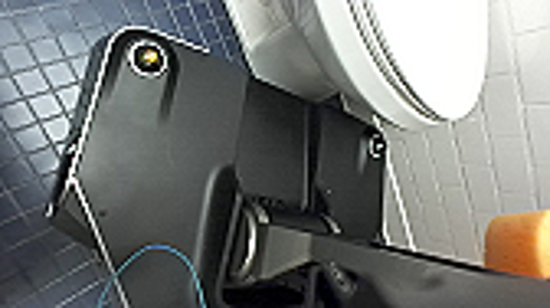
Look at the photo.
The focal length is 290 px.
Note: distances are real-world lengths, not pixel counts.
Query: how far apart the point at (112, 217) and the point at (518, 155)
Use a full sentence.
Result: The distance from the point at (112, 217) to the point at (518, 155) is 867 millimetres.
Query: Give me the depth of the point at (256, 116). Use a full sentence.
Result: The photo places the point at (256, 116) at a depth of 587 millimetres.
Query: Determine the distance from the point at (256, 116) to the point at (296, 99). Use a full sentence.
Result: The direct distance between the point at (256, 116) and the point at (296, 99) works out to 121 millimetres.
